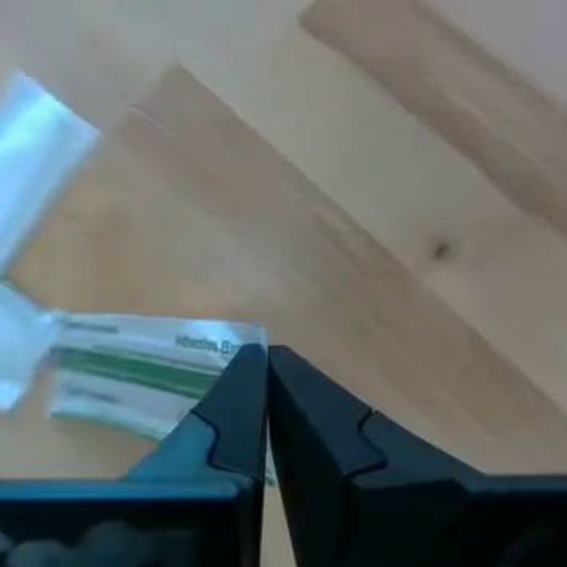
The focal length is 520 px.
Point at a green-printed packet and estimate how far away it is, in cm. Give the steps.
Pixel: (152, 376)
Opposite edges: (151, 434), (158, 316)
Apparent span = √((158 − 151)² + (434 − 316)²) = 118 px
Physical span ≈ 3.6 cm
Depth = focal length × physical span / apparent span = 520 × 3.6 / 118 = 15.9 cm
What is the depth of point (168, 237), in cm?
15.6
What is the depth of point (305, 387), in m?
0.08
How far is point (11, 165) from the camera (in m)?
0.16
